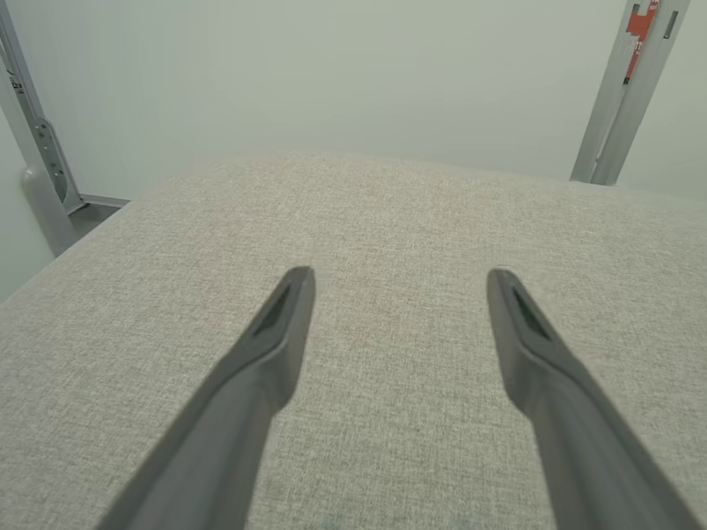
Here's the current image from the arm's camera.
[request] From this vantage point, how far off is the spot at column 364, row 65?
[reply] 656 millimetres
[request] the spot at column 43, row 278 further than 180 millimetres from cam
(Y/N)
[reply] Y
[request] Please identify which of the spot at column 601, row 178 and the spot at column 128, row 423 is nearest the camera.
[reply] the spot at column 128, row 423
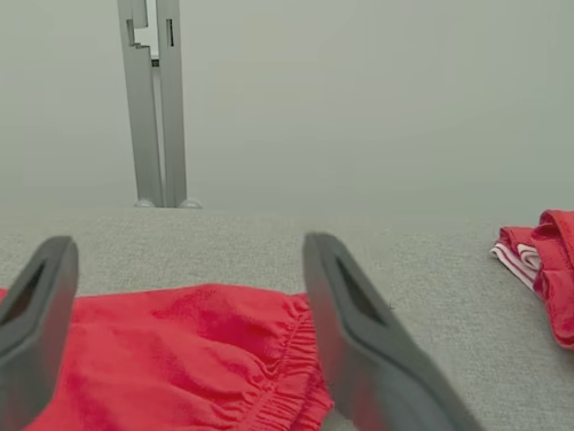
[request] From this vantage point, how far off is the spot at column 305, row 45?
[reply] 741 millimetres
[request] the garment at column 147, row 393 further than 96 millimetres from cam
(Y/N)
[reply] Y
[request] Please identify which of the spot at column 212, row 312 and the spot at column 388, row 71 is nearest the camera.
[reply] the spot at column 212, row 312
